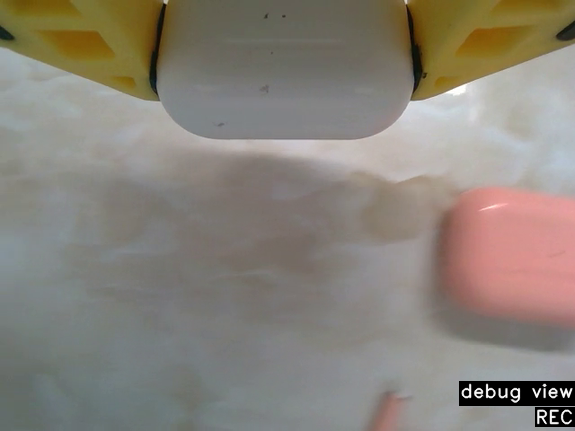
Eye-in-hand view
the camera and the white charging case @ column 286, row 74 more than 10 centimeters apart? no
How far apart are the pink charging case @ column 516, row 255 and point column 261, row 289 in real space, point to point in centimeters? 8.6 centimeters
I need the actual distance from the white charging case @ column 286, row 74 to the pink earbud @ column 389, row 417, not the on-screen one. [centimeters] 11.6 centimeters
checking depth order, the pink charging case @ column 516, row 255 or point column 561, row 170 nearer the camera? the pink charging case @ column 516, row 255
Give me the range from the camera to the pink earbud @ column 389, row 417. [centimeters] 12.1 centimeters
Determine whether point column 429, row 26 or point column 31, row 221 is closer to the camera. point column 429, row 26
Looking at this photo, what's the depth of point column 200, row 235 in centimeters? 13.2 centimeters
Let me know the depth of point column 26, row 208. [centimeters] 13.2 centimeters
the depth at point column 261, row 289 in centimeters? 12.9 centimeters
